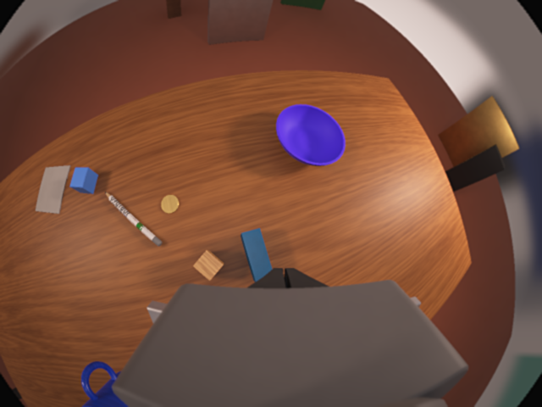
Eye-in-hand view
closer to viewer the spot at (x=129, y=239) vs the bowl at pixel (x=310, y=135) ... The spot at (x=129, y=239)
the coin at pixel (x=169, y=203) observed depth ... 9.2in
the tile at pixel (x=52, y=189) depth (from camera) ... 7.4in
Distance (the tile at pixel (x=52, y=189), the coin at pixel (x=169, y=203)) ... 9.7in
